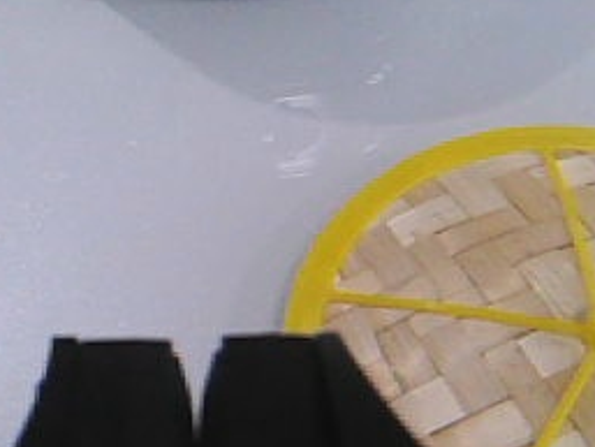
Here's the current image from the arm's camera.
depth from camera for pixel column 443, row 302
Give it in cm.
42.4

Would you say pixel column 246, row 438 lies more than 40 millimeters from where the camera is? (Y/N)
Y.

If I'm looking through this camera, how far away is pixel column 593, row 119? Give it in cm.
51.5

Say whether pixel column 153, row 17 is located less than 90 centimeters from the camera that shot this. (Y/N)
Y.

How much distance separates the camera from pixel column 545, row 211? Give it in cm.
44.9

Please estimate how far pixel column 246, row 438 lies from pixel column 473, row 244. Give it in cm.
34.3

